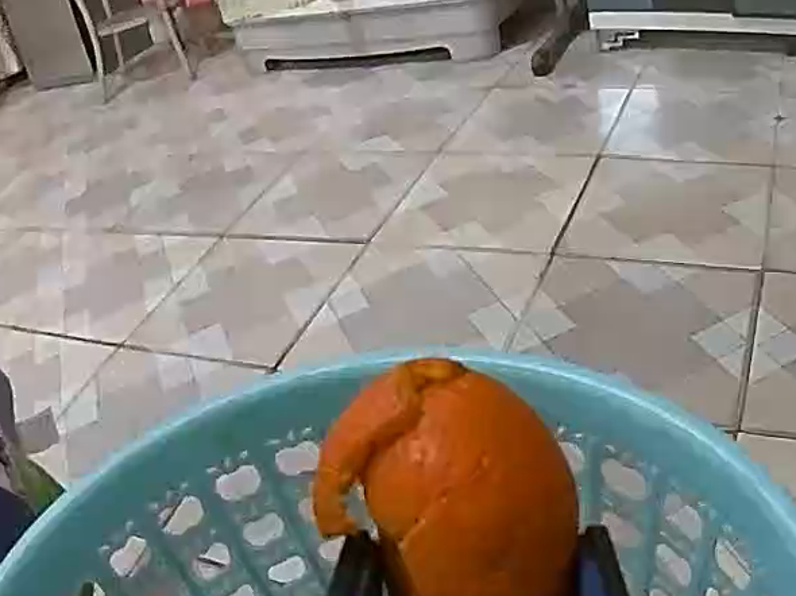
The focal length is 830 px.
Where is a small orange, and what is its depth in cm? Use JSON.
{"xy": [464, 480], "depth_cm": 10.3}
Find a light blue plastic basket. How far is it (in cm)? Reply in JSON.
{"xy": [127, 595], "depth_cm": 25.3}
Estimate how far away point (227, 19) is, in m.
1.950
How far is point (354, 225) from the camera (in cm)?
133.3
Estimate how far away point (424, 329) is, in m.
1.092
